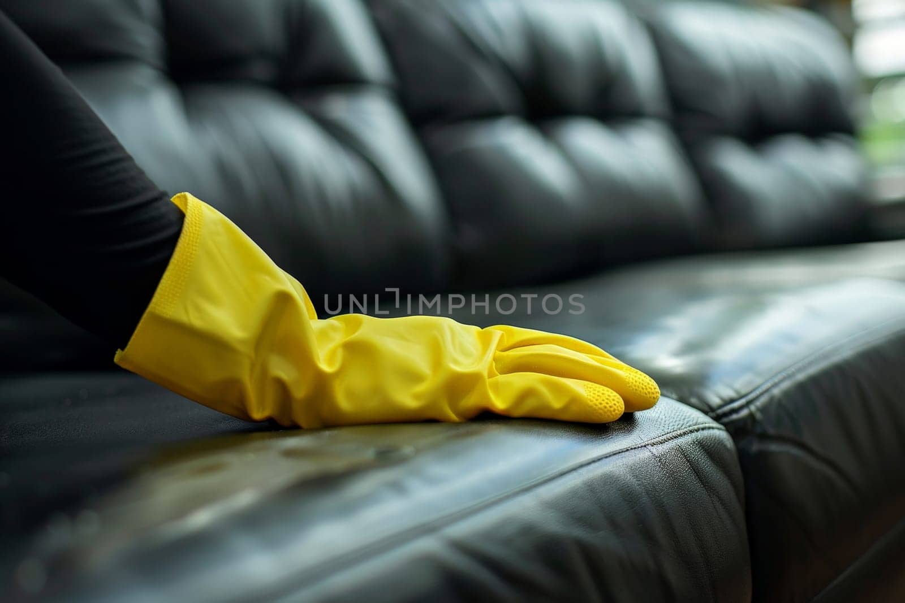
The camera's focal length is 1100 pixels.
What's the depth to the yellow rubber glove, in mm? Approximately 594mm.
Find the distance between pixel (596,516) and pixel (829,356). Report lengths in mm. Just about 310mm.
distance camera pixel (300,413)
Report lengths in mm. Depth: 584mm.
